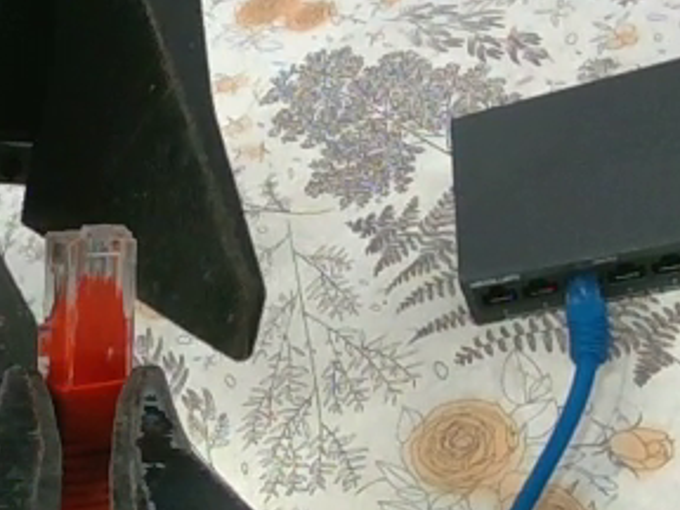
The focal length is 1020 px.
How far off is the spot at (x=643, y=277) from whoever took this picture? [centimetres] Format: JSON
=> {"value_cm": 39.5}
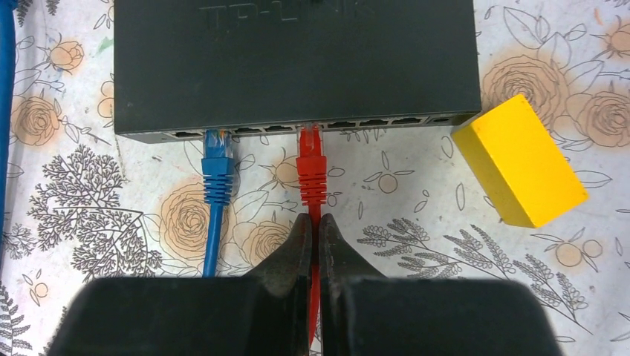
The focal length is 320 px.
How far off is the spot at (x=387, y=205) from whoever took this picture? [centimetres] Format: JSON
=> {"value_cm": 15.5}
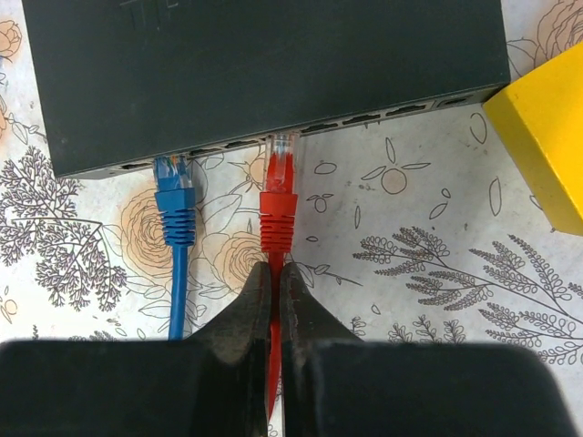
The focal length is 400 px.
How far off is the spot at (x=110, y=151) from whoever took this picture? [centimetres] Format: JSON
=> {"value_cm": 13.8}
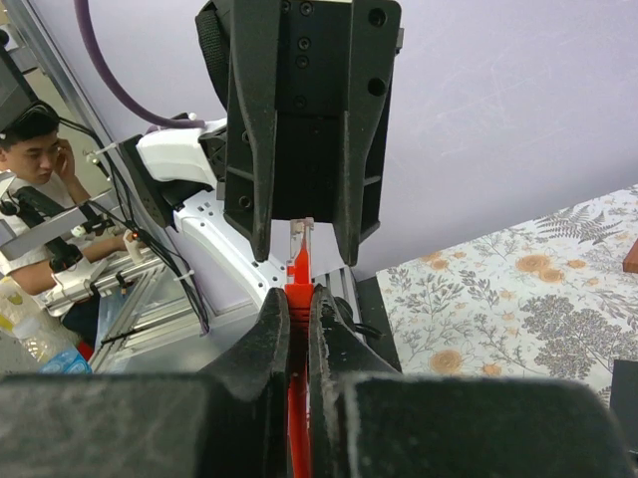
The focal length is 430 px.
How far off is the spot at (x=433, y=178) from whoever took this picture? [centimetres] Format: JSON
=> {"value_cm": 75.9}
